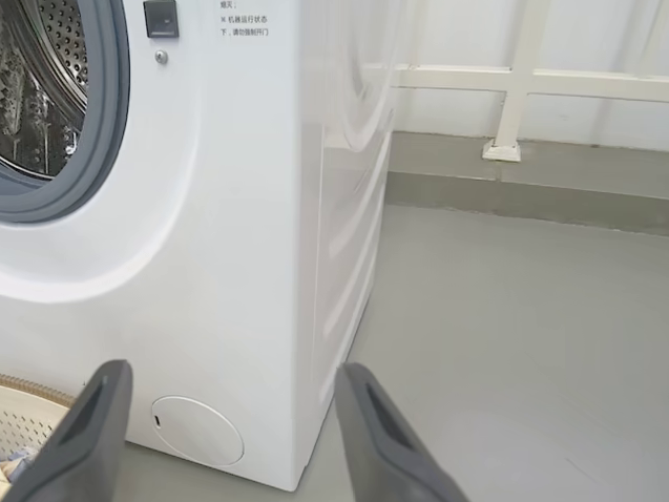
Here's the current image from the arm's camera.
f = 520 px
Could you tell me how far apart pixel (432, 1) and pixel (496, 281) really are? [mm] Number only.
550
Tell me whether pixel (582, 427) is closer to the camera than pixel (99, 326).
no
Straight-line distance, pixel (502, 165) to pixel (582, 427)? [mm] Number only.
596
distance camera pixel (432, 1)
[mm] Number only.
1065
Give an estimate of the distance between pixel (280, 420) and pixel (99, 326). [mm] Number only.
188
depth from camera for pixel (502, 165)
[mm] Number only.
1113
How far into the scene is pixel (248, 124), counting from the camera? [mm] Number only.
315
